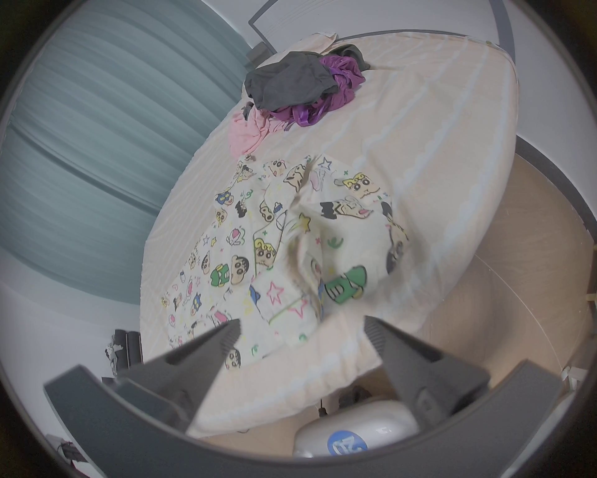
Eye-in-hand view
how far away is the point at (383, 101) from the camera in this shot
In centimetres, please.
22.0 cm
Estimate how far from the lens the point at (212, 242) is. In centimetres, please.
34.4 cm
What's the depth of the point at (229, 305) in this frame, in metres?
0.231 m
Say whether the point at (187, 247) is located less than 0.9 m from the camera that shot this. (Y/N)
Y
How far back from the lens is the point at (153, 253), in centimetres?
75.0 cm
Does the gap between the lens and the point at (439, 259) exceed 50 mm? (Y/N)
Y
